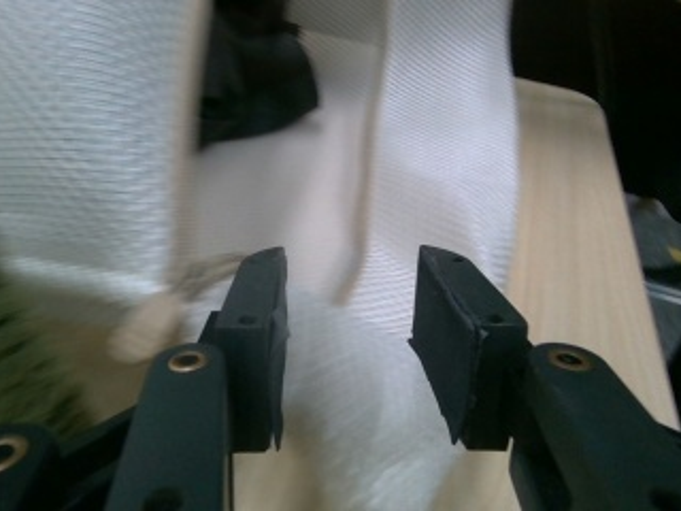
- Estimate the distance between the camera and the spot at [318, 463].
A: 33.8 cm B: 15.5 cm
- B
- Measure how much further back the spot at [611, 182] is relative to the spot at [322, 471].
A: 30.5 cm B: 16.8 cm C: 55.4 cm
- B
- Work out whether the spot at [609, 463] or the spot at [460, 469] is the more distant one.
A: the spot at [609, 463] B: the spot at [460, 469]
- B
